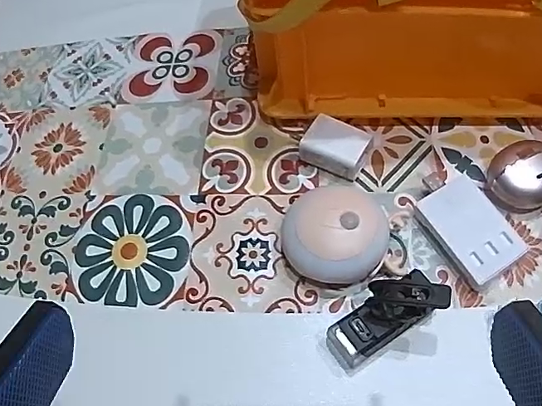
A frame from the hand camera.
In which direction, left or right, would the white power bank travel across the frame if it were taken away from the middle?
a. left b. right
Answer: b
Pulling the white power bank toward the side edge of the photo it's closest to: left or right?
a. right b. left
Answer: a
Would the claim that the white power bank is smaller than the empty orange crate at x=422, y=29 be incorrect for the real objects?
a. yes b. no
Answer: b
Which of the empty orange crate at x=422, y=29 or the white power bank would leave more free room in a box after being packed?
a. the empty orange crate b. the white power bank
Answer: b
